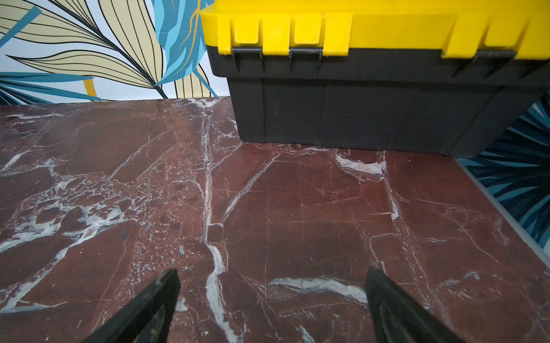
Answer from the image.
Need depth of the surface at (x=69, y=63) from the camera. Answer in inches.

About 15.0 in from the camera.

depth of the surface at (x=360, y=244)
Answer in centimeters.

Maybe 19.5 cm.

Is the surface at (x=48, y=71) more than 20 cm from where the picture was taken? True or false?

true

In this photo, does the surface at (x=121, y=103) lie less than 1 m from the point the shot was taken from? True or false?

true

